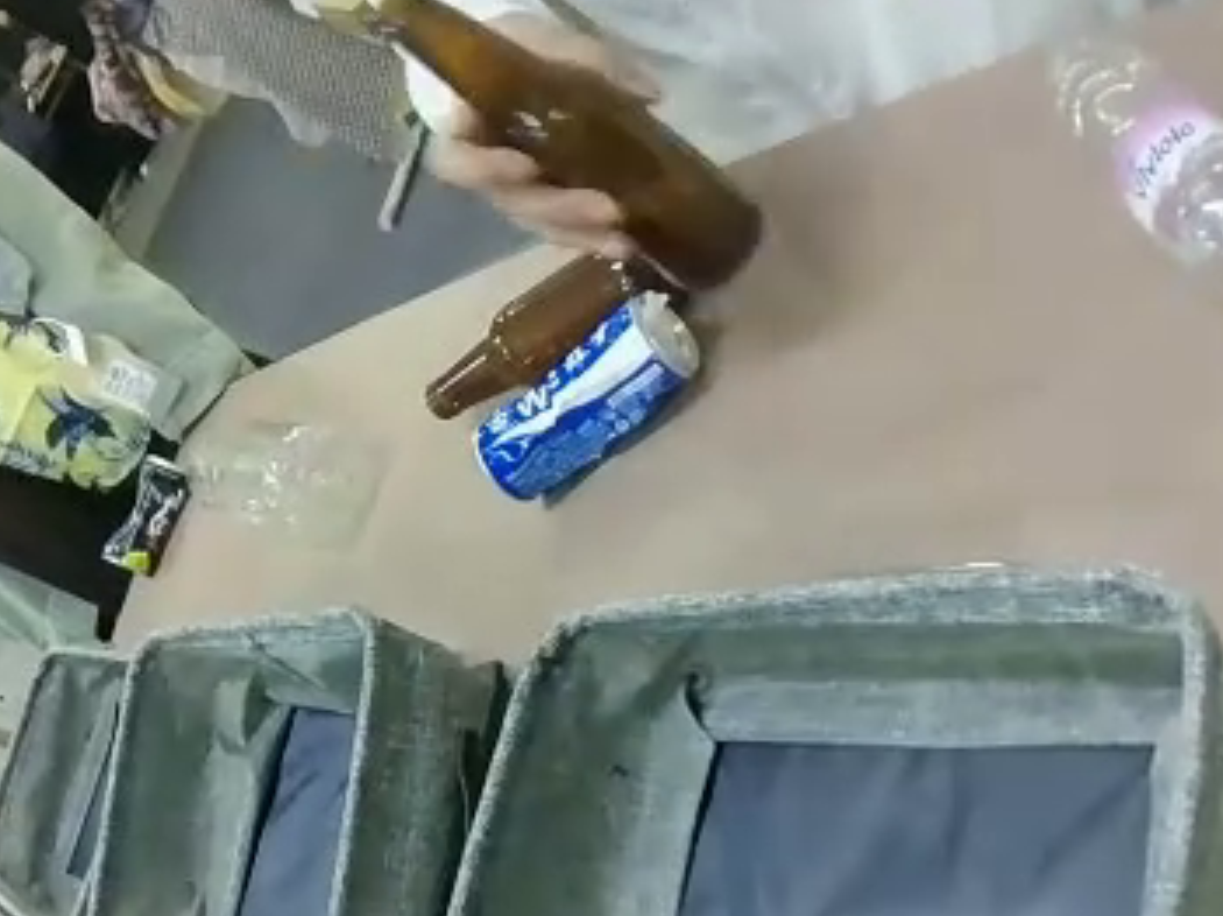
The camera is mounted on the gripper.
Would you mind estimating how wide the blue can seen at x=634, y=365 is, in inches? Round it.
2

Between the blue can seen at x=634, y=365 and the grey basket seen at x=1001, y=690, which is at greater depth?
blue can

